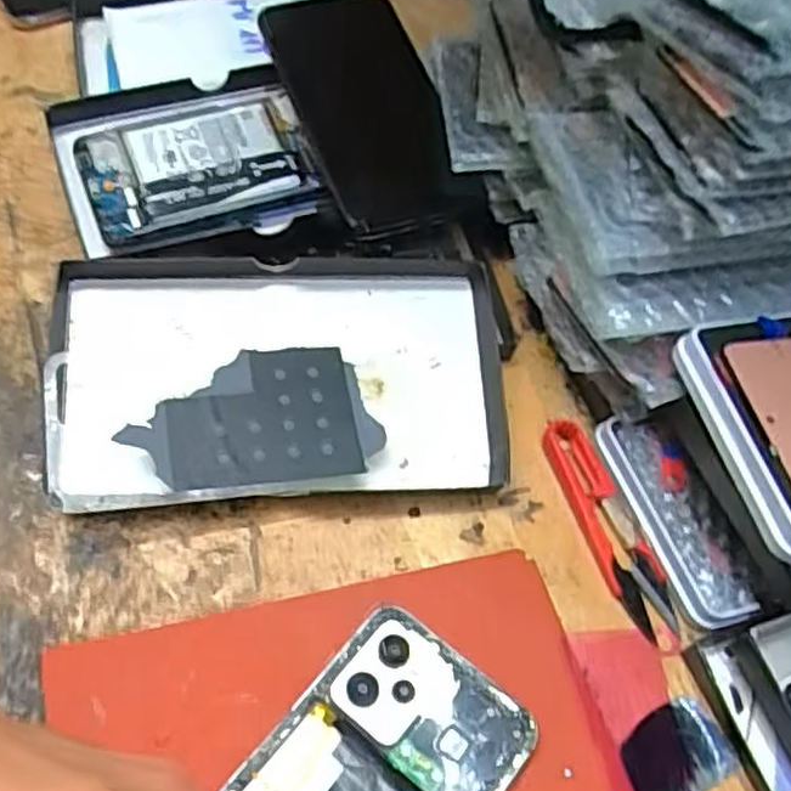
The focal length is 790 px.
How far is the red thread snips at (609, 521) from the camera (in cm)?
34.4
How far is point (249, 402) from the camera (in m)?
0.338
